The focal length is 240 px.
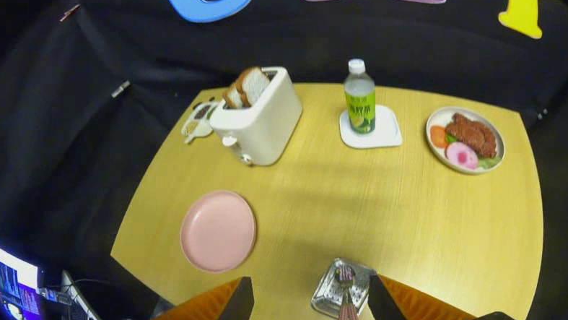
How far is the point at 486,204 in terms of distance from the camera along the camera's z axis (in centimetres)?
32.7

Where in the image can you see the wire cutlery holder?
(330, 293)

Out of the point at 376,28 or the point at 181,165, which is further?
the point at 181,165

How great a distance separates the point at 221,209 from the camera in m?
0.533

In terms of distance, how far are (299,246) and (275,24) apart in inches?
26.01

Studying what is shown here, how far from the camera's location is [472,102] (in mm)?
473

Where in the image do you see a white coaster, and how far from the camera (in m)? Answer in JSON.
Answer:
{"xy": [386, 132], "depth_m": 0.503}

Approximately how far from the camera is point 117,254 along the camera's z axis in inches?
23.02

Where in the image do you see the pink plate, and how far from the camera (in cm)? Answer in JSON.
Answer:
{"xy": [218, 231], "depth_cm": 50.1}

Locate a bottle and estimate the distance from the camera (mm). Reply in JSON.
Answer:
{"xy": [359, 97], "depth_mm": 420}

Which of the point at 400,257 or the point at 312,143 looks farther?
the point at 312,143

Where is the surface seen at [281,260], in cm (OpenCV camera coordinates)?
(-1.0, 22.2, 42.2)

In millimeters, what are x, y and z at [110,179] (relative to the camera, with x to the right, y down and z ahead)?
(-864, 68, 941)

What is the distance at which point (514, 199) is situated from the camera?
30.3cm

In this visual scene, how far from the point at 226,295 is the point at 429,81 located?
2.432ft

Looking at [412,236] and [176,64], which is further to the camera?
[176,64]

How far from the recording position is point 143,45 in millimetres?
757

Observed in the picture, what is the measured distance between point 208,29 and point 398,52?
0.581 metres

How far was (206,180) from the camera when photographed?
61.5 cm

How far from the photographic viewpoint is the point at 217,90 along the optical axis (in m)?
0.909

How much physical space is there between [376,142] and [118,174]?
115.2 centimetres

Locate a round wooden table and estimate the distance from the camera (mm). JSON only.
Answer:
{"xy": [422, 233], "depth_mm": 353}

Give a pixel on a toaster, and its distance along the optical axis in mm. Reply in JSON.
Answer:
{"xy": [263, 116], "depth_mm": 470}
